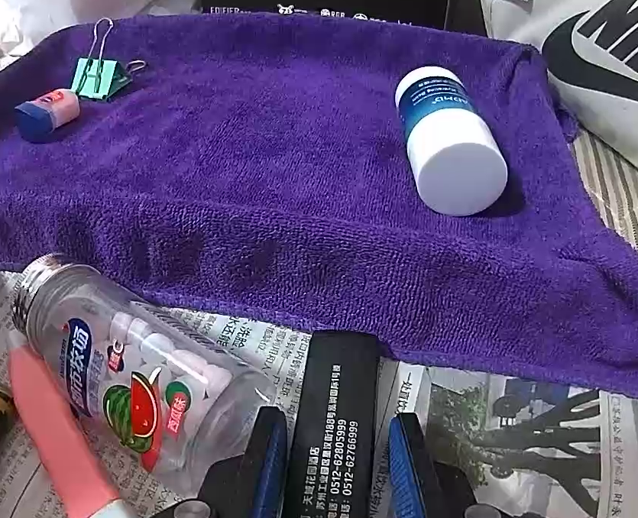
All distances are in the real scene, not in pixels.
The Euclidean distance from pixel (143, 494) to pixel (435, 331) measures 0.095 meters.
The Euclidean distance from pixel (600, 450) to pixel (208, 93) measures 0.259 meters.
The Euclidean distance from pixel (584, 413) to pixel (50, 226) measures 0.186 meters.
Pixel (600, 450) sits 0.115 meters from the camera.
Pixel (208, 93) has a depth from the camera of 0.260 meters.
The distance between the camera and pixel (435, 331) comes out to 0.132 meters.
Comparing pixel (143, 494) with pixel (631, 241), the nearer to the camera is pixel (143, 494).
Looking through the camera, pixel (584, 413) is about 0.124 meters away.
